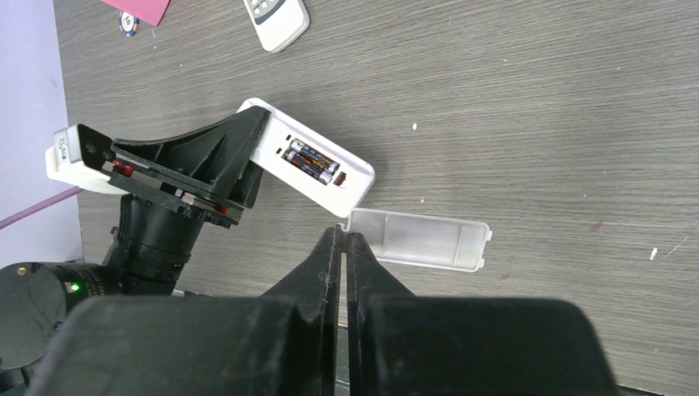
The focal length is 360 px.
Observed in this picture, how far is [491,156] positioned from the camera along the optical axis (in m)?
0.27

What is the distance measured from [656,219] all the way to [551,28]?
5.68 inches

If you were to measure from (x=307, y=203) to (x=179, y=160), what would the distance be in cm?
12.6

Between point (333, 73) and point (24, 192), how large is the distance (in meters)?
0.60

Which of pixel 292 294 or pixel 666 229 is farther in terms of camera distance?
pixel 666 229

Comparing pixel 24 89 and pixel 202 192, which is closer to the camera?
pixel 202 192

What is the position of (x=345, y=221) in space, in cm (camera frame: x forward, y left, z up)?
(34.4, 0.4, -2.2)

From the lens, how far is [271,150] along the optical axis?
0.30m

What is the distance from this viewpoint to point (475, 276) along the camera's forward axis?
0.29m

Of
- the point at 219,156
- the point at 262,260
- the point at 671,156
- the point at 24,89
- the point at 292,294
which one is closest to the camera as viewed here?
the point at 292,294

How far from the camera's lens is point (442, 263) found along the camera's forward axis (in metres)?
0.15

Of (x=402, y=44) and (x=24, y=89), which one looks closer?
(x=402, y=44)

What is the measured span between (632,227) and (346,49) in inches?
10.23

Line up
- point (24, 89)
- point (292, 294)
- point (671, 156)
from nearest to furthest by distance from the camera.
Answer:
point (292, 294)
point (671, 156)
point (24, 89)

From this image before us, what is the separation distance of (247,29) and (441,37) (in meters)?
0.21

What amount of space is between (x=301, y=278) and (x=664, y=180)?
25.2 centimetres

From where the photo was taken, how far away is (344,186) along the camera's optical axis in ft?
0.95

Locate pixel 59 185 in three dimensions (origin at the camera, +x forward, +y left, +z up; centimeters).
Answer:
(63.4, 51.3, 2.2)

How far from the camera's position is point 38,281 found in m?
0.20

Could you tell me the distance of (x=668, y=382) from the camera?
235 millimetres

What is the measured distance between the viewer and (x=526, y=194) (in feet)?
0.87

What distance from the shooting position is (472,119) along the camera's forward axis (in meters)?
0.28

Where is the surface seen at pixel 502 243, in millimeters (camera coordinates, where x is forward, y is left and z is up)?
(277, -119, -35)
